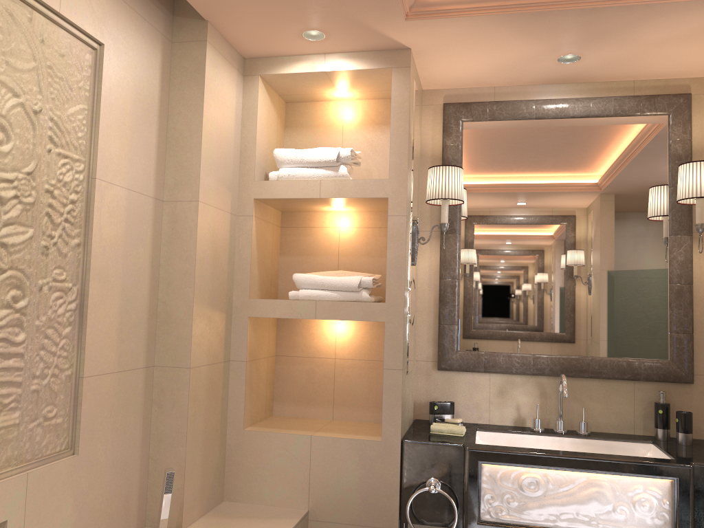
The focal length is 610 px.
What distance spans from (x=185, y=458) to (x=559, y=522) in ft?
4.71

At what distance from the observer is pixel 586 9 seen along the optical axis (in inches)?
87.7

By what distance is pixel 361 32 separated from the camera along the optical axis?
2.47 meters

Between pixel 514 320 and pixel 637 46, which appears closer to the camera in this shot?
pixel 637 46

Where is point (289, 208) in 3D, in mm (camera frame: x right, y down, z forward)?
(-305, -268, 2952)

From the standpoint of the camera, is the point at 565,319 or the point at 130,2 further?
the point at 565,319

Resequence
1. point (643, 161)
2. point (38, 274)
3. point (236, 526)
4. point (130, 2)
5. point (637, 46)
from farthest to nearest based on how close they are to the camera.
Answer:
point (643, 161)
point (637, 46)
point (236, 526)
point (130, 2)
point (38, 274)

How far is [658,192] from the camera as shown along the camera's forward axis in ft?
9.17

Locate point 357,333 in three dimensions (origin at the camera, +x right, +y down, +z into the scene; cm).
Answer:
(3, 34, 294)

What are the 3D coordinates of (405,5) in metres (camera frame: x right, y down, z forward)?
(0.20, -0.97, 2.29)

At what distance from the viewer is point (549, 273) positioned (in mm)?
2871

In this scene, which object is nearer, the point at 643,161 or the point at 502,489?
the point at 502,489

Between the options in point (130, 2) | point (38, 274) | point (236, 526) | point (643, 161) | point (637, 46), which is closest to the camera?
point (38, 274)

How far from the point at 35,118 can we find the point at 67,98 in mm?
157

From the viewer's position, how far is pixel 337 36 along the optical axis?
8.25 ft

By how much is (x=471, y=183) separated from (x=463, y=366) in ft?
2.92

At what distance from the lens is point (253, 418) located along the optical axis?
9.00 feet

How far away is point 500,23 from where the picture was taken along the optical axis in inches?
92.5

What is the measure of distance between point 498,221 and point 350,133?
0.85 metres

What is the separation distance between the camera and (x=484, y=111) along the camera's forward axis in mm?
2974

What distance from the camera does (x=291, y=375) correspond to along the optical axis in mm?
2993

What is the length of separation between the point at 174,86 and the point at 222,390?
1.26m

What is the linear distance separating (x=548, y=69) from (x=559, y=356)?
1.32m
